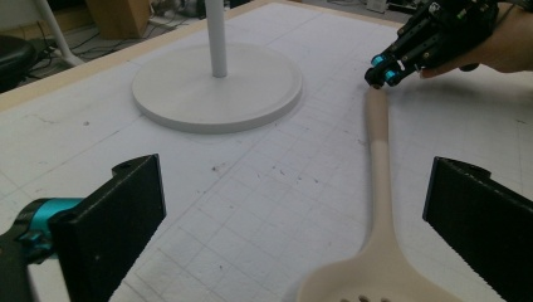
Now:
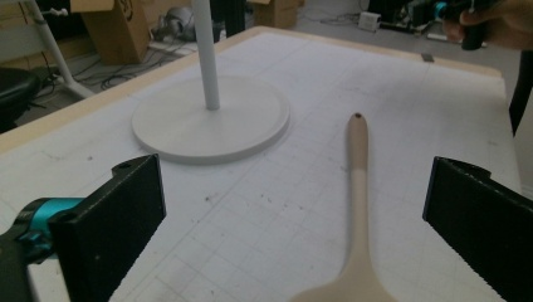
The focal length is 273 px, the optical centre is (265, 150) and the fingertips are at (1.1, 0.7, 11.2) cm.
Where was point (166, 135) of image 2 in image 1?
[169, 102]
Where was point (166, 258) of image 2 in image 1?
[170, 229]
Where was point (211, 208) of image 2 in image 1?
[219, 178]
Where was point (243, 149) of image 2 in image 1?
[252, 118]
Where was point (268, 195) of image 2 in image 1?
[280, 167]
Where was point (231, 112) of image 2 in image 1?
[240, 80]
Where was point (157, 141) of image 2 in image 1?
[159, 108]
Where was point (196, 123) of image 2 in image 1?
[202, 91]
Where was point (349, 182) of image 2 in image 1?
[368, 157]
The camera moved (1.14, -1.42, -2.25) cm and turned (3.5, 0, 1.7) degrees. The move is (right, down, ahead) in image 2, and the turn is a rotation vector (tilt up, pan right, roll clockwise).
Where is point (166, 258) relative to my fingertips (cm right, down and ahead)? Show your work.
Match in image 1: (170, 229)
Lens distortion: small
Without the rotation = (170, 229) rotated by (-3.5, 0, -1.7) degrees = (171, 250)
Disparity in y = 250 - 258 = -8 px, too small to triangulate
Depth ~ 20.8 cm
Right of the camera = (x - centre x) * depth / focal length = (166 - 265) * 20.8 / 273 = -7.5 cm
Down from the camera = (y - centre y) * depth / focal length = (258 - 150) * 20.8 / 273 = 8.2 cm
From the fingertips = (right, down, depth) - fingertips = (-7.5, 8.2, 20.8) - (1.1, 0.7, 11.2) = (-8.6, 7.5, 9.6) cm
Between the fingers? no
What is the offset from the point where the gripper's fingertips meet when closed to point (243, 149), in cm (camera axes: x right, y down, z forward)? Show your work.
Match in image 1: (252, 118)
Lens distortion: small
Without the rotation = (252, 118) rotated by (-3.5, 0, -1.7) degrees = (251, 135)
Disparity in y = 135 - 149 = -14 px
Pixels from centre = 135 - 150 = -15 px
Depth = (focal length * move down - pixels from centre * move ahead) / disparity = (273 * (-1.42) - (-15) * (-2.25)) / (-14) = (-387.66 - 33.75) / (-14) = -421.41 / (-14) = 30.1 cm
Right of the camera = (x - centre x) * depth / focal length = (243 - 265) * 30.1 / 273 = -2.4 cm
Down from the camera = (y - centre y) * depth / focal length = (149 - 150) * 30.1 / 273 = -0.1 cm
From the fingertips = (right, down, depth) - fingertips = (-2.4, -0.1, 30.1) - (1.1, 0.7, 11.2) = (-3.5, -0.8, 18.9) cm
Between the fingers? no
